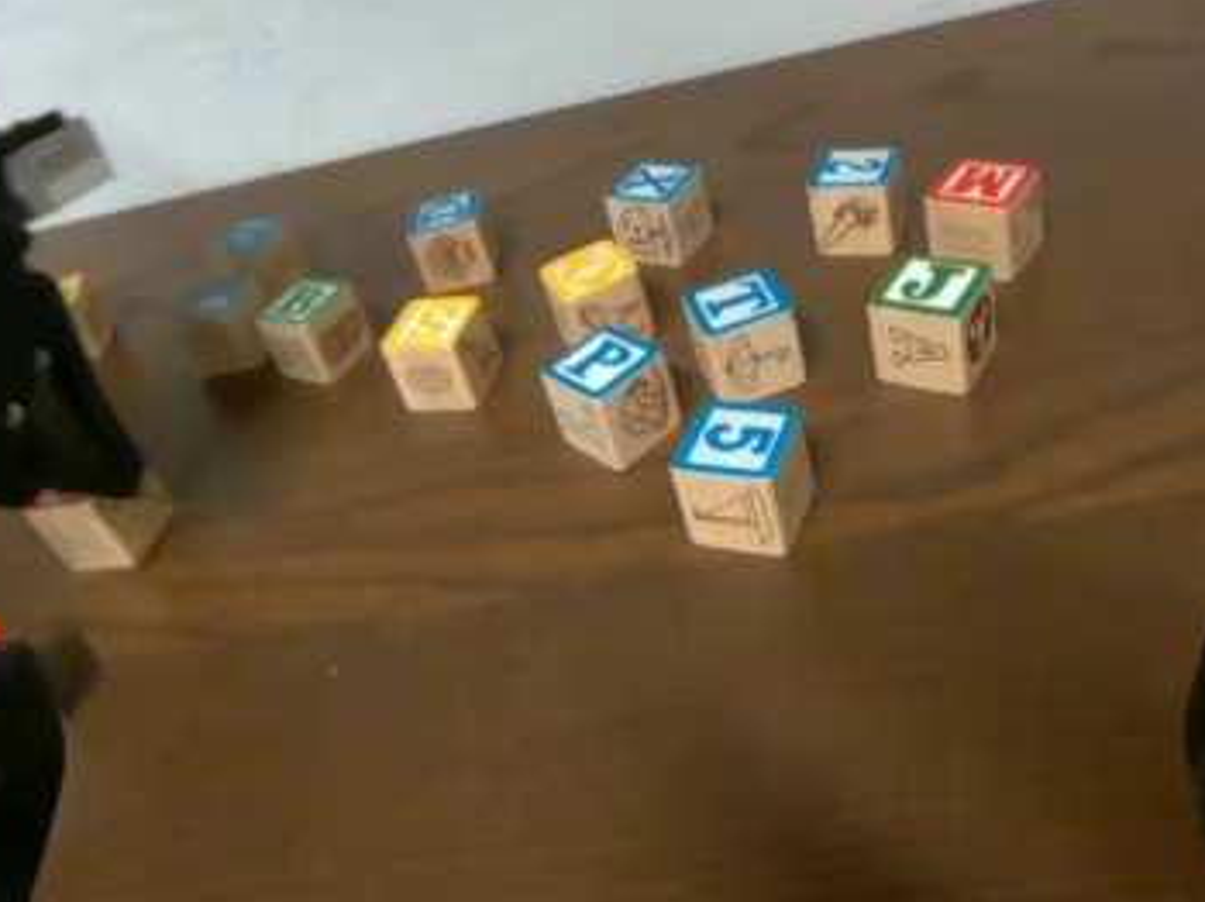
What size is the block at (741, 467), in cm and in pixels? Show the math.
True size ≈ 4.0 cm
Opposite edges: (741, 404), (741, 549)
Size in pixels = 549 − 404 = 145 px
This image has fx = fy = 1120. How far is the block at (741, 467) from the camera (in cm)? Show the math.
Depth = focal length × true size / size in pixels = 1120 × 4.0 / 145 = 30.9 cm
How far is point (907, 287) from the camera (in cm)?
34.8
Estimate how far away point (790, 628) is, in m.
0.291
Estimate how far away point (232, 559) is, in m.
0.372
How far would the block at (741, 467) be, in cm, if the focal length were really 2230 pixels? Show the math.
Depth = focal length × true size / size in pixels = 2230 × 4.0 / 145 = 61.5 cm
